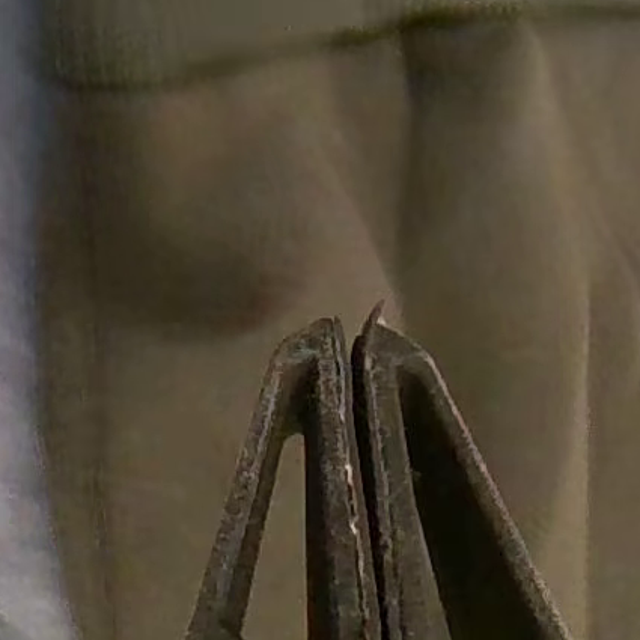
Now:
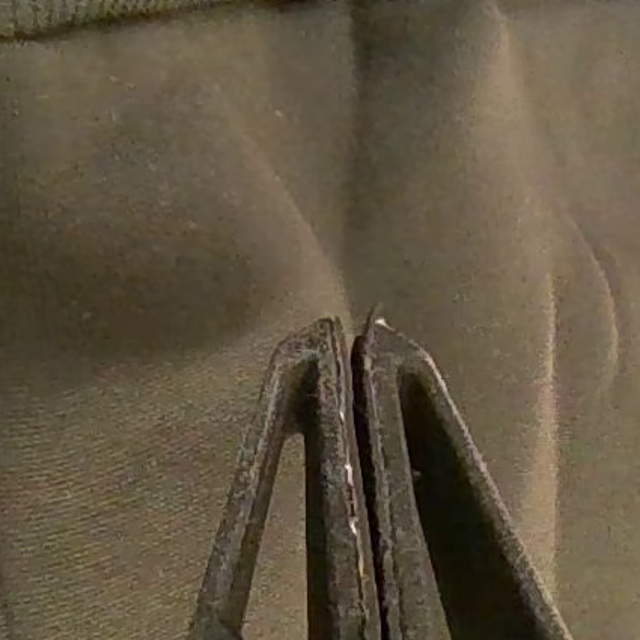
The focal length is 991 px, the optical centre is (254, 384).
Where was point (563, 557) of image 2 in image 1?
[593, 548]
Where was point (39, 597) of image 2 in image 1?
[132, 563]
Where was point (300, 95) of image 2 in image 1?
[374, 115]
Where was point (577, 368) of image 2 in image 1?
[619, 370]
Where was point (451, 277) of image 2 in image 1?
[506, 285]
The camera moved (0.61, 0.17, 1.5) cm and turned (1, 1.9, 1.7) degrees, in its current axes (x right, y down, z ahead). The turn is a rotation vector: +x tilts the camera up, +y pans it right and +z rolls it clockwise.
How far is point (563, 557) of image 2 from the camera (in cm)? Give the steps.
In image 1: (593, 548)
Lens distortion: small
With the camera's turn undone = (593, 548) rotated by (-1, -1.9, -1.7) degrees = (563, 554)
Parallax in y = 554 - 557 = -3 px, too small to triangulate
Depth by eye ≈ 18.8 cm
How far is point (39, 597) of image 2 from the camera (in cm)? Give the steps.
In image 1: (132, 563)
Lens distortion: small
With the camera's turn undone = (132, 563) rotated by (-1, -1.9, -1.7) degrees = (104, 586)
Parallax in x = 104 - 39 = 65 px
Pixels from centre = 104 - 254 = -150 px
Depth = (focal length * move right - pixels from centre * move ahead) / parallax = (991 * 0.61 - (-150) * 1.5) / 65 = (604.51 - (-225)) / 65 = 829.51 / 65 = 12.8 cm
